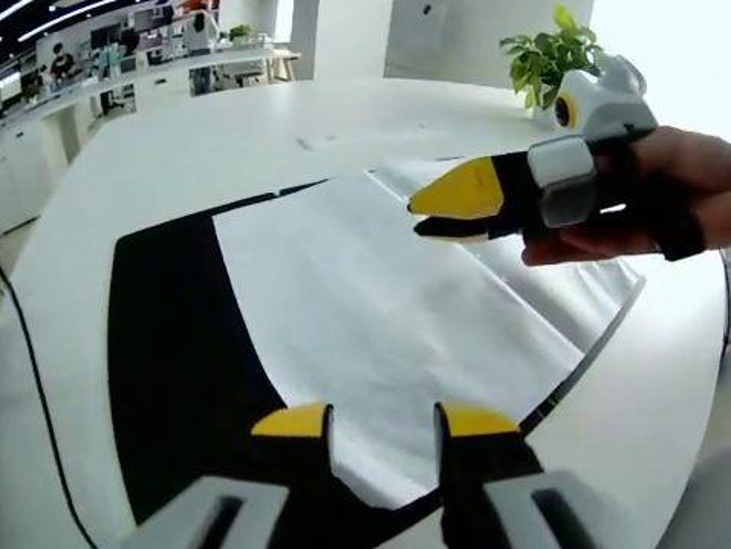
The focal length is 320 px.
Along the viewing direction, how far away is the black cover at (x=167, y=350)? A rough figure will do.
around 183 mm
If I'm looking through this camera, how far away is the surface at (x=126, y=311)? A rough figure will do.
around 201 mm
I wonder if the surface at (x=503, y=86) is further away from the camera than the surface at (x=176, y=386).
yes
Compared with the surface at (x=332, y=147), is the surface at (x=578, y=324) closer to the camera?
yes
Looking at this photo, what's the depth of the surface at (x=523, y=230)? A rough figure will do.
around 182 mm
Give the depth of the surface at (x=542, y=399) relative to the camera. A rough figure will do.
around 171 mm
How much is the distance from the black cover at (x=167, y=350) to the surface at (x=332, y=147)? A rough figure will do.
around 365 mm
